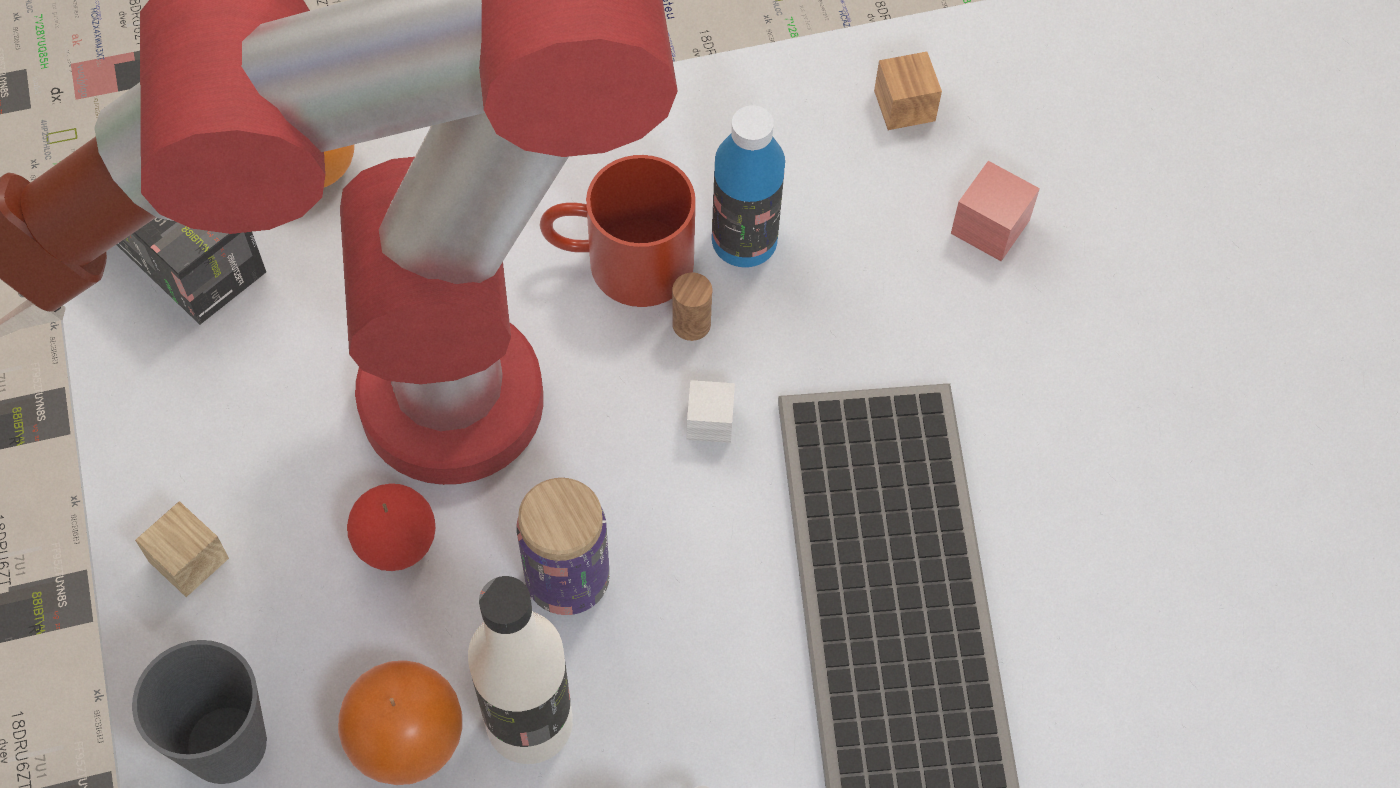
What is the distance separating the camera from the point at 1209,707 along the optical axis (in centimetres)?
133.1

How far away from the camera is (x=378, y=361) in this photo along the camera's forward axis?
1.24 m

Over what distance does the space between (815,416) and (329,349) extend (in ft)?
1.22

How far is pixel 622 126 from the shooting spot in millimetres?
1051

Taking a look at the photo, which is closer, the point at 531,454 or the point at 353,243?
the point at 353,243

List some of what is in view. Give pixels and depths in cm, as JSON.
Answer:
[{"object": "cylinder", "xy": [691, 306], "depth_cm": 141.4}, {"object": "bottle", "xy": [748, 190], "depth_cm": 139.5}]

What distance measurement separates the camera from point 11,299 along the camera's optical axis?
2352mm

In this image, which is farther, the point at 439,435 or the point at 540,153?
the point at 439,435

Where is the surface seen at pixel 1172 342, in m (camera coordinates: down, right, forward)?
(-0.040, 0.363, 1.466)

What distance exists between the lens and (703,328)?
144.9 cm

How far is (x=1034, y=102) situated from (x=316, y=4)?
51.56 inches

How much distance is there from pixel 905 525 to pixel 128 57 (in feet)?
5.12

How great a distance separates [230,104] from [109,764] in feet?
4.05

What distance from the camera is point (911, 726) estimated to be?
130.4 cm

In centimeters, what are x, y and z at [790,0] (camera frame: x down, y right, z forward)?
(-53.4, 12.3, 258.8)

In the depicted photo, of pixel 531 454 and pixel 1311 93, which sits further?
pixel 1311 93

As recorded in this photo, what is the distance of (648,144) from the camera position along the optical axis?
1.54 metres

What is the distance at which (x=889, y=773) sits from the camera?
1.29 meters
